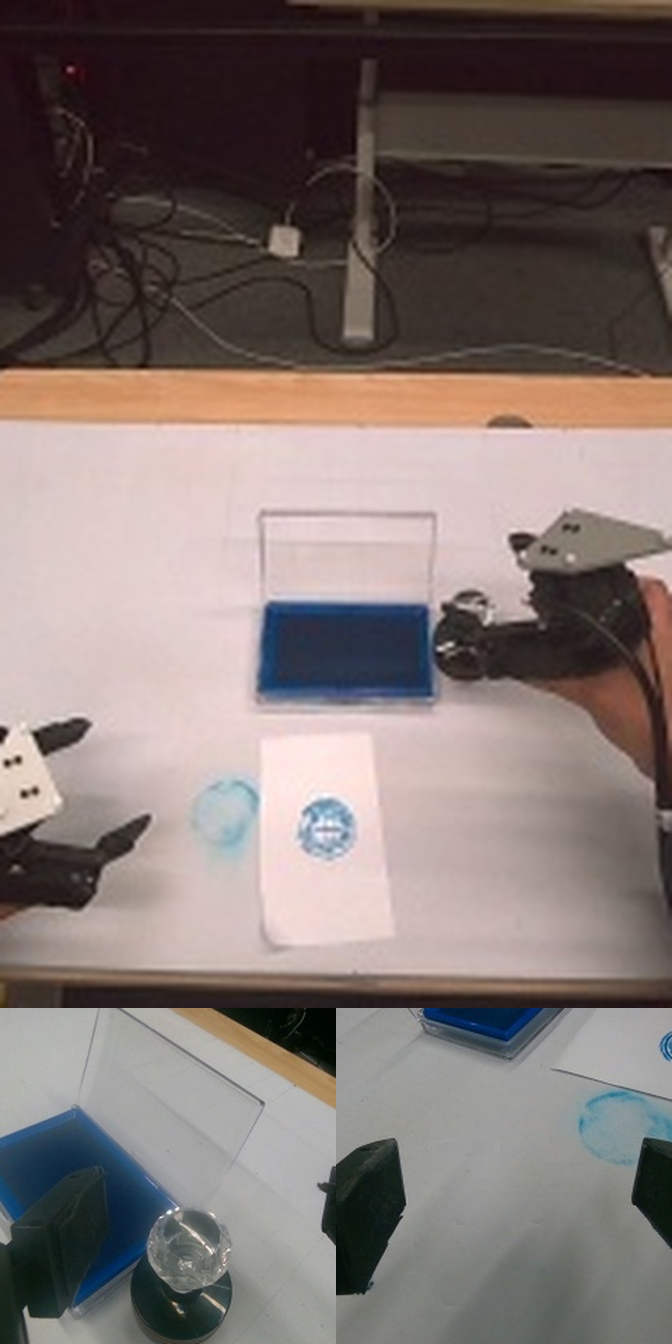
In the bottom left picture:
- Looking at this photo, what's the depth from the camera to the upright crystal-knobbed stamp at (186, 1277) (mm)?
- The camera is 116 mm from the upright crystal-knobbed stamp at (186, 1277).
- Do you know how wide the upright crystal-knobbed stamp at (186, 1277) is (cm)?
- Probably around 3.2 cm.
